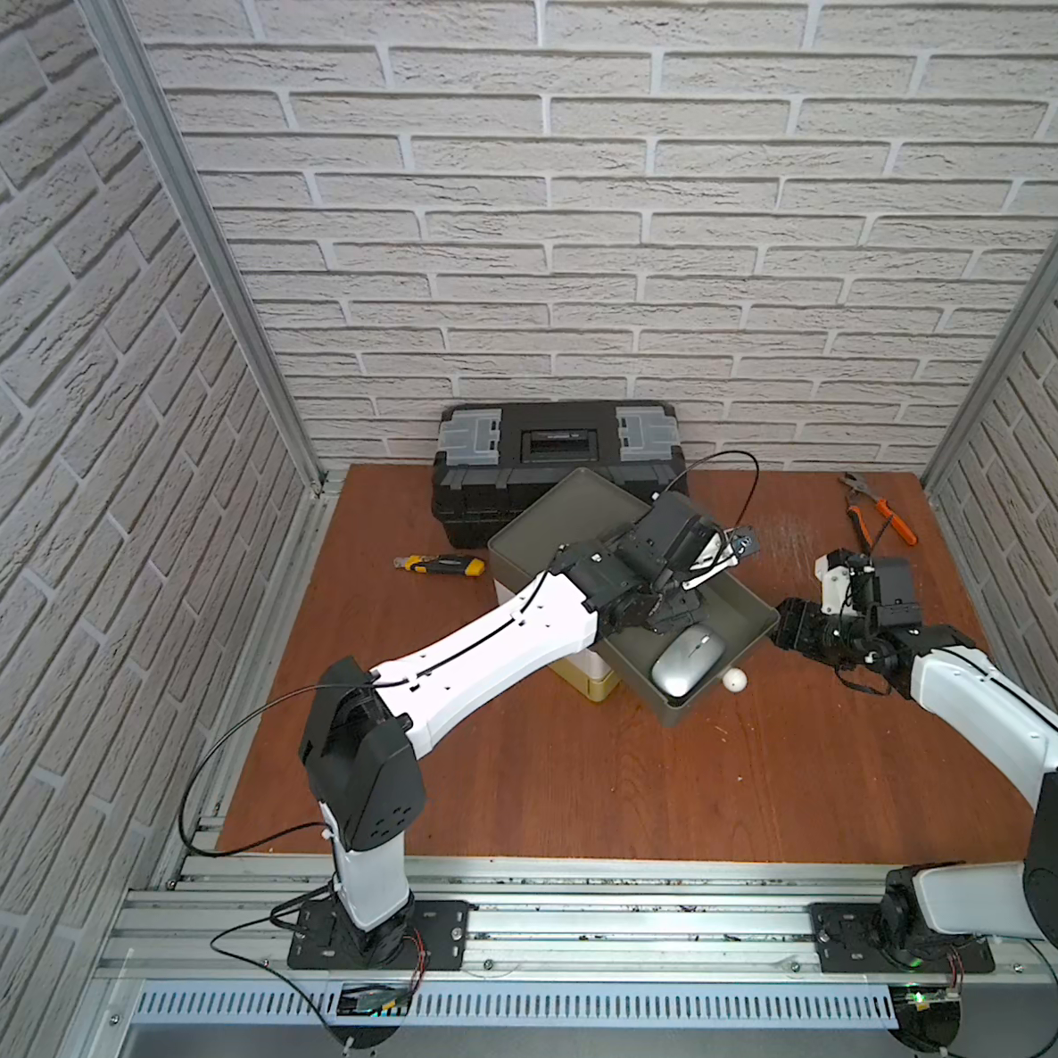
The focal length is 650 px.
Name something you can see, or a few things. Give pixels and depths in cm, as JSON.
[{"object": "orange handled pliers", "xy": [855, 492], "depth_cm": 120.7}, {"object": "yellow black utility knife", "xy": [418, 563], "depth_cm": 108.5}]
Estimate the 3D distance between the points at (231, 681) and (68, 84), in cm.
76.9
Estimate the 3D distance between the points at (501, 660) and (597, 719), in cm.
47.3
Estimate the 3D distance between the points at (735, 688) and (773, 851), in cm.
22.7
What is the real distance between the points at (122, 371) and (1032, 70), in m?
1.12
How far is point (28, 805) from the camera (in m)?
0.63
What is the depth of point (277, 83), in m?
0.77
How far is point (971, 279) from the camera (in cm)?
95.9
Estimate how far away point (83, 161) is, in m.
0.69
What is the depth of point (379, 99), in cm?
78.1
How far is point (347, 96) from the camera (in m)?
0.78
